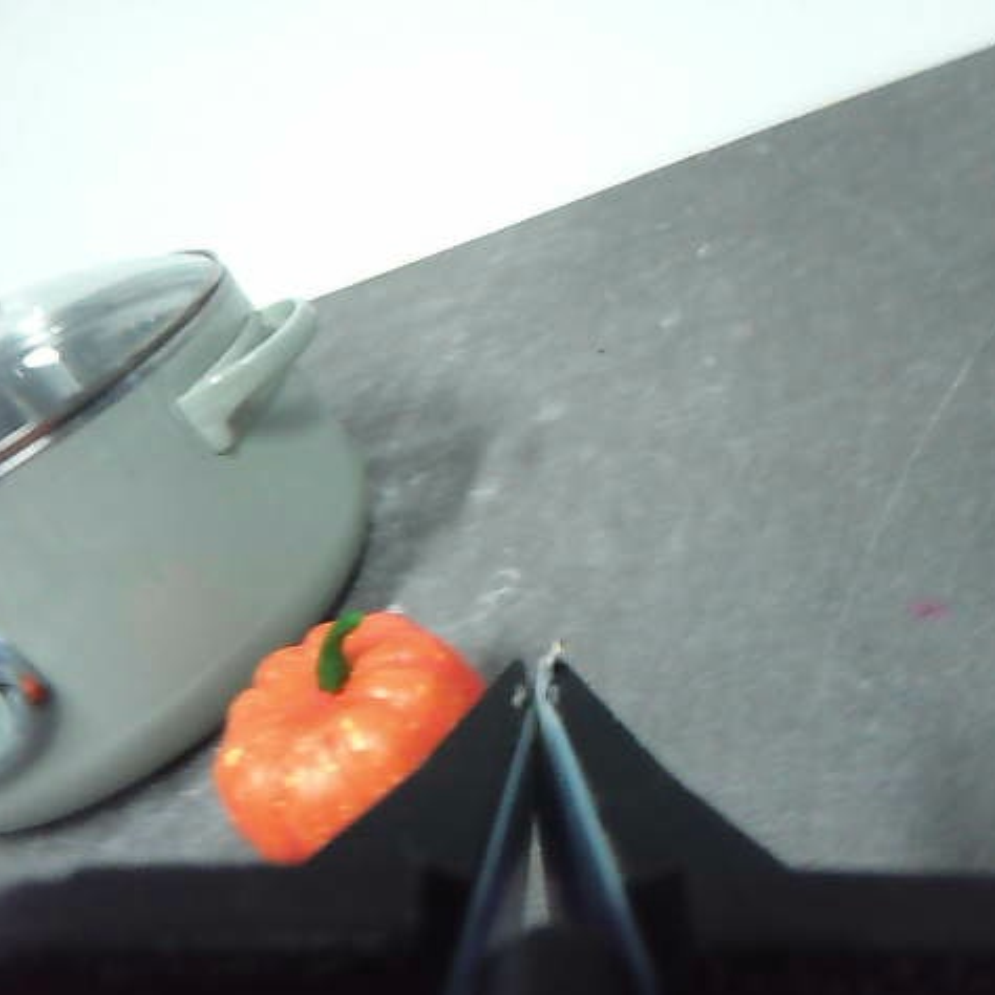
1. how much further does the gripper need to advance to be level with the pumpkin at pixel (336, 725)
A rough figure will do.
Around 11 centimeters to go.
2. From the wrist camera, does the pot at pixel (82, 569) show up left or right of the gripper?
Left, that's it.
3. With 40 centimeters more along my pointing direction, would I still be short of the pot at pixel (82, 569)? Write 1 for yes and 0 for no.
0
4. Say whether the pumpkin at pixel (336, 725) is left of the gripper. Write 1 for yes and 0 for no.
1
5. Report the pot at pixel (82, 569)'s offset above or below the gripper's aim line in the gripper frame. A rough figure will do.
Move 6 centimeters down.
